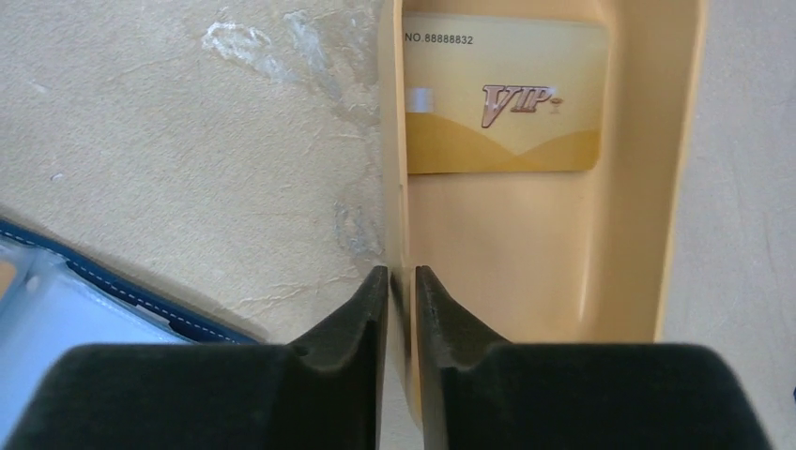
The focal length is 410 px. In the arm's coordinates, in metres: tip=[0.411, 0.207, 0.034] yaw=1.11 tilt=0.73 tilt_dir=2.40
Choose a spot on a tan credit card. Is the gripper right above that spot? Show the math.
Tan credit card: pixel (504, 75)
Going straight down, the gripper lands at: (388, 257)
Gap right in the picture ≈ 0.040 m
Gap up in the picture ≈ 0.071 m
Picture right, in the arm's axes = (cos(yaw), sin(yaw)) = (cos(1.11), sin(1.11)) = (0.445, 0.896)
Picture up, in the arm's axes = (-sin(yaw), cos(yaw)) = (-0.896, 0.445)
Move = gap right · picture right + gap up · picture up = 0.040 · (0.445, 0.896) + 0.071 · (-0.896, 0.445) = (-0.046, 0.067) m
Target = tip + move = (0.411, 0.207) + (-0.046, 0.067) = (0.365, 0.274) m
Length of the move = √((-0.046)² + 0.067²) = 0.081 m
Lined up (within 0.02 m)? 0.081 ≥ 0.02, so no
